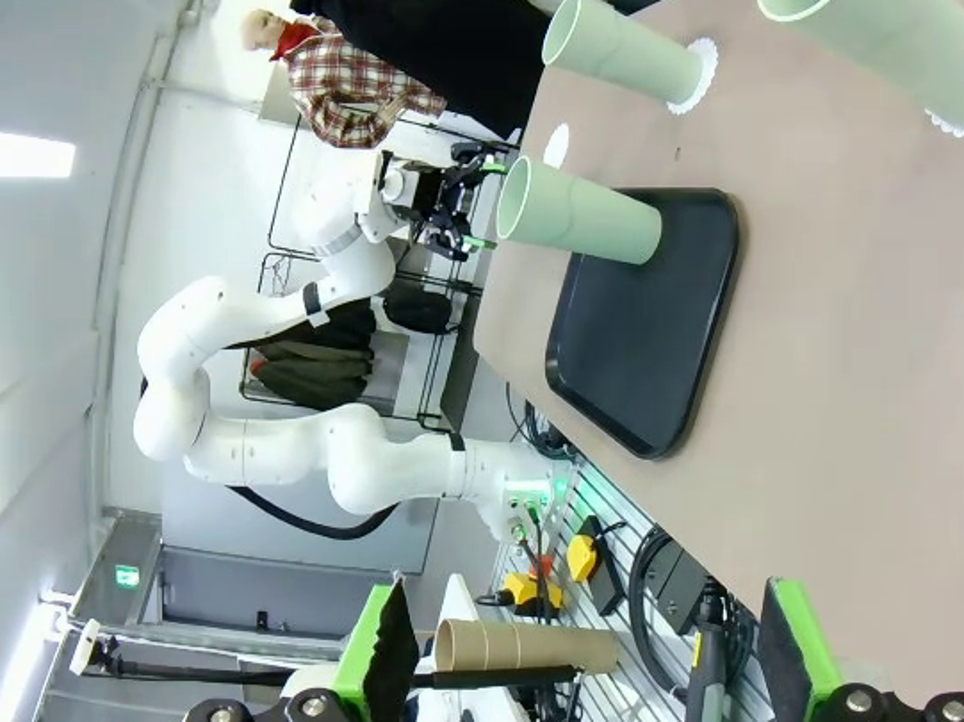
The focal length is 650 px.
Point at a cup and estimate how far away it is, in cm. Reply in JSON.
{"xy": [549, 207], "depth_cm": 58.9}
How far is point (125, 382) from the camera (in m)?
3.764
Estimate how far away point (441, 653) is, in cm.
81.3
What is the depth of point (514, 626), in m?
0.838
